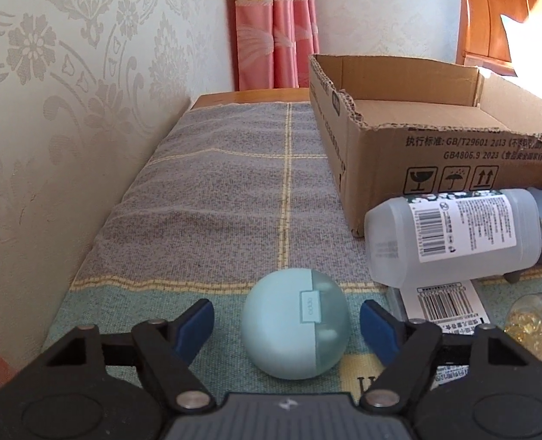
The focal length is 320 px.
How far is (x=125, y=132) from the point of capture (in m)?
0.280

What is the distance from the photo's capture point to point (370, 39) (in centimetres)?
123.6

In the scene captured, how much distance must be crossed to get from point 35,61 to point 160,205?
0.146 meters

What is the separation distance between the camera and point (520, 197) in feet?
0.413

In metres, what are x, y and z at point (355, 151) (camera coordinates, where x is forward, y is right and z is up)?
(0.166, 0.045, 0.037)

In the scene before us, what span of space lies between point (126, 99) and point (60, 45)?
111mm

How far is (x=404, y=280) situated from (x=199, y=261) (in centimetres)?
12.4

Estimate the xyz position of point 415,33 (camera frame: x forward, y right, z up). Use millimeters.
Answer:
(1192, 653, 870)

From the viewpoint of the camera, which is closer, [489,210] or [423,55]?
[489,210]

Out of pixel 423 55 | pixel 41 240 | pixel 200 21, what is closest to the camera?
pixel 41 240

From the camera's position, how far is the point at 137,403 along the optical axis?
56mm

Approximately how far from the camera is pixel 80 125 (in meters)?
0.206

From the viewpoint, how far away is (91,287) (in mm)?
183

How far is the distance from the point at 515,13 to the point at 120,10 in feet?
5.174

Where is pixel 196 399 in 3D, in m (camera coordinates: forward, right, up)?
(0.060, -0.016, -0.038)

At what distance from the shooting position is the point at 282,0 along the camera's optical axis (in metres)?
0.709

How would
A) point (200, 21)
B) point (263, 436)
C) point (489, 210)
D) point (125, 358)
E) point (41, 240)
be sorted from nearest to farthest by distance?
point (263, 436)
point (125, 358)
point (489, 210)
point (41, 240)
point (200, 21)

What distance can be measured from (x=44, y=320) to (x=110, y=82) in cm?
20.2

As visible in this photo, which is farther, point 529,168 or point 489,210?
point 529,168

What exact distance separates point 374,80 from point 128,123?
0.294m

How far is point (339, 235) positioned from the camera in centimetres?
20.8

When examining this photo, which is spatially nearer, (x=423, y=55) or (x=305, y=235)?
(x=305, y=235)

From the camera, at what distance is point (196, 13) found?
18.59 inches
